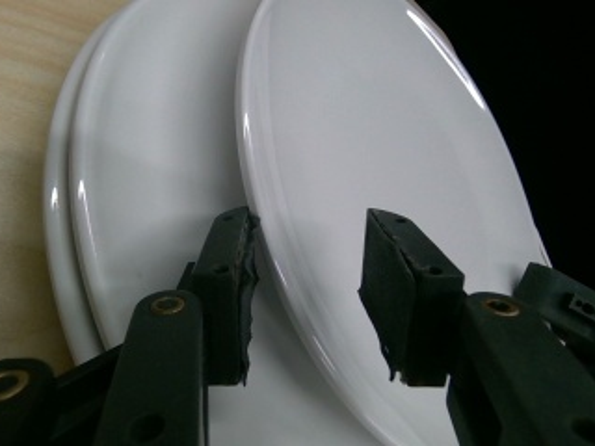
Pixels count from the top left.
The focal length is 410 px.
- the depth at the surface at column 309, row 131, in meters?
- 0.146m
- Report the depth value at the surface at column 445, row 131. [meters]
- 0.215m
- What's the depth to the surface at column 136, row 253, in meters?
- 0.082m
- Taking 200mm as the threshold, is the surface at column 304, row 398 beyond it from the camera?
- no
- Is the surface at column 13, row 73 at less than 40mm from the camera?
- no
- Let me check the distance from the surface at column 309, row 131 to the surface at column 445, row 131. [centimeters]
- 10.1cm
